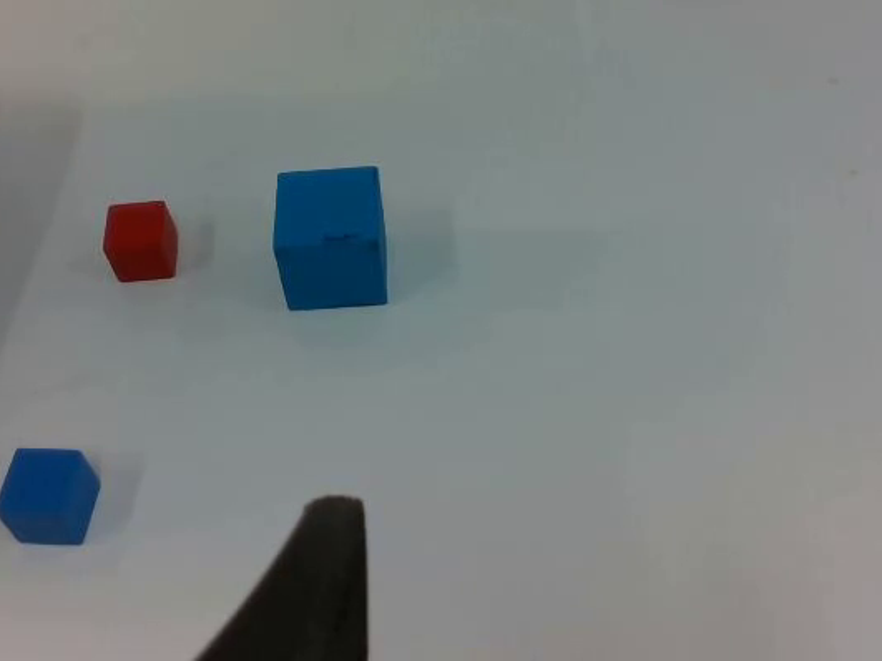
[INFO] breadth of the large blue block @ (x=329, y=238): 5cm
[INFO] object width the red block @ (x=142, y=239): 4cm
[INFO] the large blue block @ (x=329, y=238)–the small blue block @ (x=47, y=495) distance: 16cm
